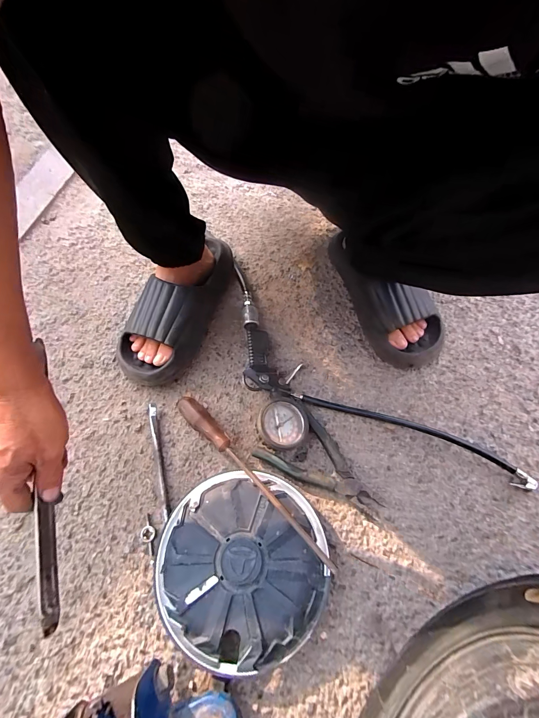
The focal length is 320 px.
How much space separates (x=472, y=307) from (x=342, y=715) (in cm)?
59.8

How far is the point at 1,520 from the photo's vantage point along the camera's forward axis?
0.425 m

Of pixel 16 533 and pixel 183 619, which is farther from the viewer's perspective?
pixel 16 533

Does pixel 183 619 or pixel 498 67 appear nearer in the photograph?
pixel 498 67

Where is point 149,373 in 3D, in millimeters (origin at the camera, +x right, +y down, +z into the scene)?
(-179, 21, 478)

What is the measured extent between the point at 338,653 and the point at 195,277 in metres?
0.541

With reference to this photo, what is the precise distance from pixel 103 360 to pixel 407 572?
53.6 centimetres

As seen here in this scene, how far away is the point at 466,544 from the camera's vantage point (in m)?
0.416

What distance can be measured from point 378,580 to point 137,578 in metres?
0.300

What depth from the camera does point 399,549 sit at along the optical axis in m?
0.413

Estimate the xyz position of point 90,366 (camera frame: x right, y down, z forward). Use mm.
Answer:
(-293, 12, 526)

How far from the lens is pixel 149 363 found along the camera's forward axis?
0.503 meters

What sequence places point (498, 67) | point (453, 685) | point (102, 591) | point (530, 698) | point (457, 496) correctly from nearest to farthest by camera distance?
point (498, 67) < point (530, 698) < point (453, 685) < point (102, 591) < point (457, 496)

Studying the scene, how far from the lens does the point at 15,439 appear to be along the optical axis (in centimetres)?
28.0

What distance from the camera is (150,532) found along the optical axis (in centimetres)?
42.1

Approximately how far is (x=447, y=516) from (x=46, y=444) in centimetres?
48.0

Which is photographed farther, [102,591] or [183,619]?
[102,591]

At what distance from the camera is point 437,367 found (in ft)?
1.709

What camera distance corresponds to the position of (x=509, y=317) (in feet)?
1.838

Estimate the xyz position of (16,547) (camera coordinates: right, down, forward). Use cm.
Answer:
(-32.5, 24.2, 41.3)

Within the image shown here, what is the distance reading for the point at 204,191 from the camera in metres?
0.702

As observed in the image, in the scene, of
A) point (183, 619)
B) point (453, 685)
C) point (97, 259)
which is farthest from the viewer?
point (97, 259)

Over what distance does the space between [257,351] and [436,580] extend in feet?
1.253
